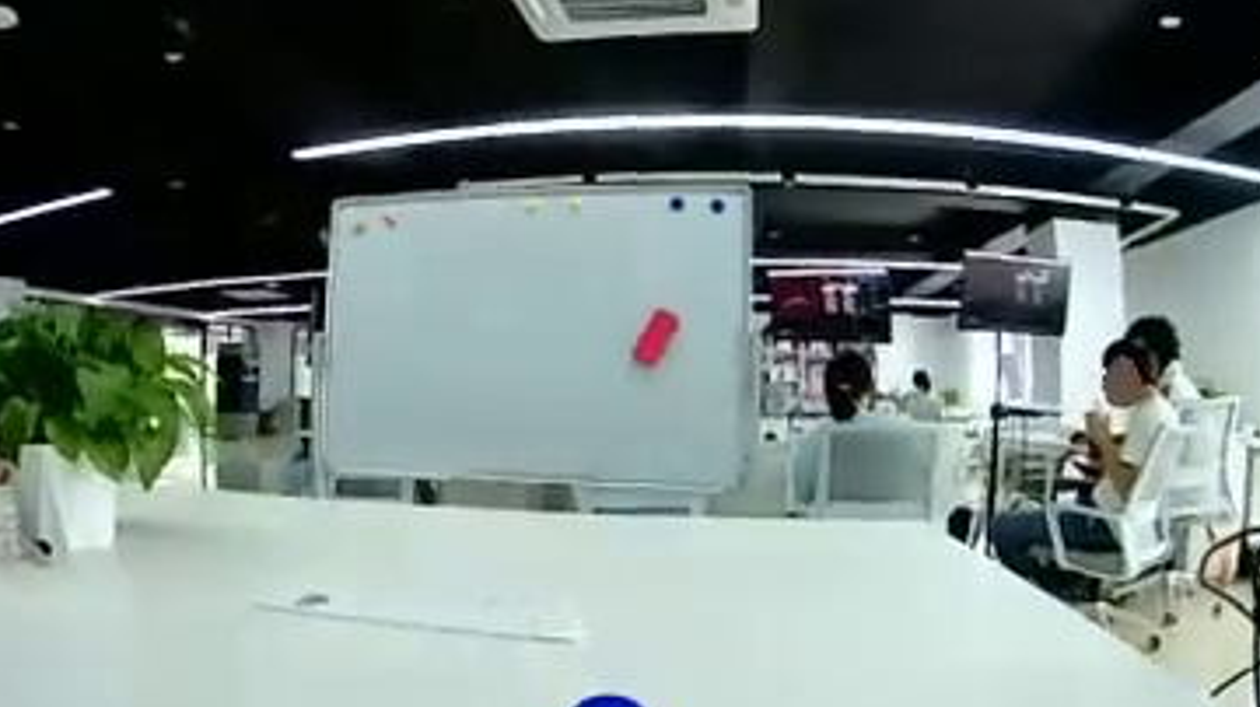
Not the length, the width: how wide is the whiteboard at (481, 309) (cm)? about 58.5 cm
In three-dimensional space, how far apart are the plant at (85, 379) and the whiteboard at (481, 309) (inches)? about 34.7 in
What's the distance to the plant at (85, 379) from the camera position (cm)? about 68.1 cm
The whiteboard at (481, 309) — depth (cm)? about 147.5 cm
